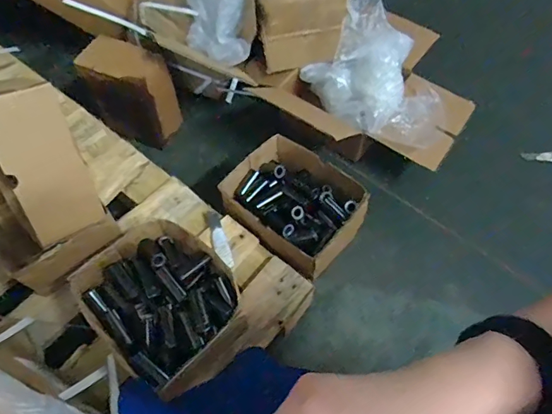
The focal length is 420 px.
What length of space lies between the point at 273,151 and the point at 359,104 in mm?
197

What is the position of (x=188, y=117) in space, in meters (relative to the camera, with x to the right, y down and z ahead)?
(-0.188, -0.192, 0.925)

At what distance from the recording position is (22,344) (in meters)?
0.588

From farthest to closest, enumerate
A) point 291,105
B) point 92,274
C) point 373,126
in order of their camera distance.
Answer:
point 291,105
point 373,126
point 92,274

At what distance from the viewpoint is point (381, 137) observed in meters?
0.809

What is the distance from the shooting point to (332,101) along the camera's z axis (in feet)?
2.766

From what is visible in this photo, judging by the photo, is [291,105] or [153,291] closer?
[153,291]

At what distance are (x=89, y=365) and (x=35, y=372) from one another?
4.24 inches

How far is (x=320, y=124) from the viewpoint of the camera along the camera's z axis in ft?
2.885

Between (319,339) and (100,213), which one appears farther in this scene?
(319,339)

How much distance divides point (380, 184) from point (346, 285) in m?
0.231

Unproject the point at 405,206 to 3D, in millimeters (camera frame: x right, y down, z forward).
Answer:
(267, -2, 868)

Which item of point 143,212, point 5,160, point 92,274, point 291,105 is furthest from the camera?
point 291,105

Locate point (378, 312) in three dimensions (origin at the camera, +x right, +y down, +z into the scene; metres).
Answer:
(0.181, 0.186, 0.741)

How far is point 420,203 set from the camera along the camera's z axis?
84.6 centimetres

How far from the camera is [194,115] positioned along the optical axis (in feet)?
3.035

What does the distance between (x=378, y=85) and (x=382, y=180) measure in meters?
0.194

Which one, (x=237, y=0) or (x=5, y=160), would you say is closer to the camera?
(x=5, y=160)

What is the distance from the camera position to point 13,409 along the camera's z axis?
1.124 feet

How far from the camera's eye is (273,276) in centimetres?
64.1

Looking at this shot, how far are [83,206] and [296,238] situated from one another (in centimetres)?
30.8

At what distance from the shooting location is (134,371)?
49.6cm

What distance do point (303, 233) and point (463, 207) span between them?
0.343 m
